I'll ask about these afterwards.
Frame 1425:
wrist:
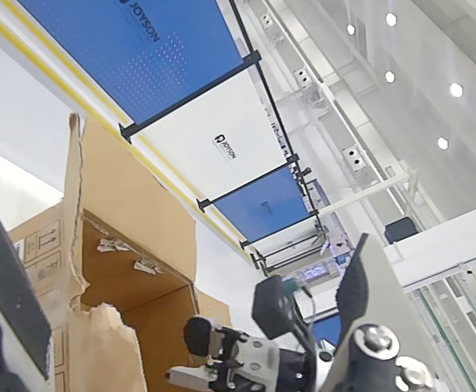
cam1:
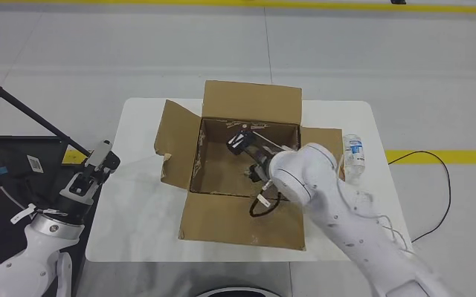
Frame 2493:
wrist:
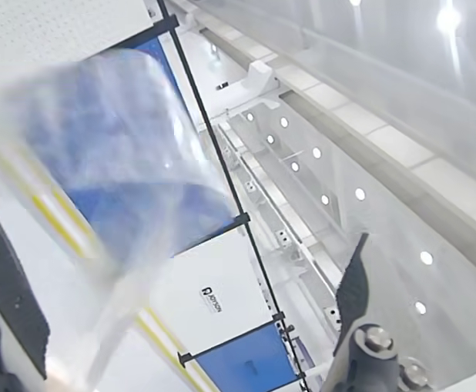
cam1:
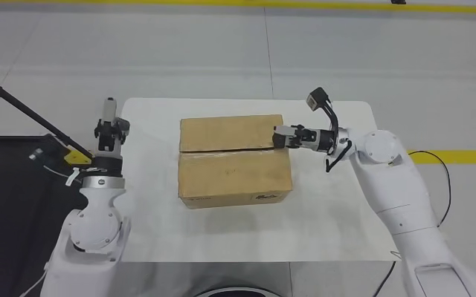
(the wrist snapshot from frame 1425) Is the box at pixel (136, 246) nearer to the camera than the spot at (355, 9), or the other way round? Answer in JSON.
{"result": "box at pixel (136, 246)"}
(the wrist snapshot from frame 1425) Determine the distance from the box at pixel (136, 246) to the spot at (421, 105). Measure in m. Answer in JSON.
{"result_m": 9.43}
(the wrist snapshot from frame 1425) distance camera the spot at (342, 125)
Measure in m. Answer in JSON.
{"result_m": 8.68}
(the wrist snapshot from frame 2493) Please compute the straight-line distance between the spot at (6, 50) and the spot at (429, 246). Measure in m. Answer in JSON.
{"result_m": 9.03}
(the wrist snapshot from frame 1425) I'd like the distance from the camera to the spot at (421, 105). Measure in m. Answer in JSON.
{"result_m": 8.72}
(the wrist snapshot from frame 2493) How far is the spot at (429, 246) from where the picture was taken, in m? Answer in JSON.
{"result_m": 8.72}
